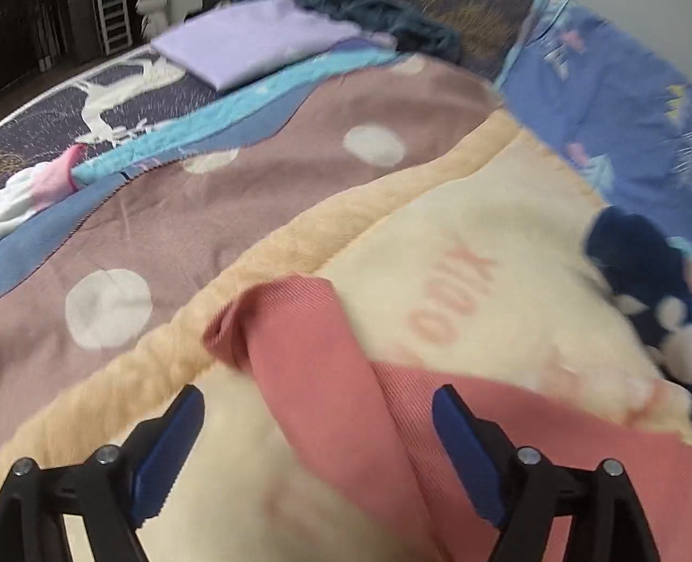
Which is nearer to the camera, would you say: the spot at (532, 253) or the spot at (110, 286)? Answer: spot at (110, 286)
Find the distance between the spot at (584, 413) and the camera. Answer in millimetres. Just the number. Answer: 141
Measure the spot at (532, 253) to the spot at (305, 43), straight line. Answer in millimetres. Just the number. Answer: 425
